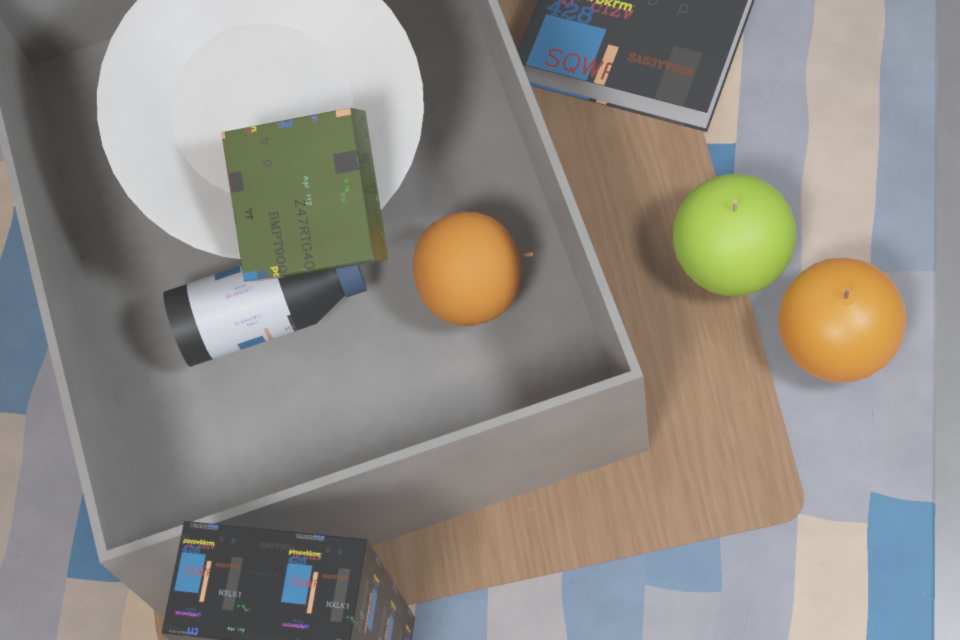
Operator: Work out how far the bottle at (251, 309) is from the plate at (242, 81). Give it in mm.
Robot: 135 mm
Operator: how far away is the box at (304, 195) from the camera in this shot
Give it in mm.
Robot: 1000 mm
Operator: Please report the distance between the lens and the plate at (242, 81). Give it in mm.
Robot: 1069 mm
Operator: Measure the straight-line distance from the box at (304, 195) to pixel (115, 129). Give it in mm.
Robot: 128 mm
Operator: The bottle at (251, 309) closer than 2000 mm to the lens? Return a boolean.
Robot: true
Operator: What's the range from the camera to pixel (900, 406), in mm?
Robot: 1051 mm
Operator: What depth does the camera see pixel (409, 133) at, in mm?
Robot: 1055 mm
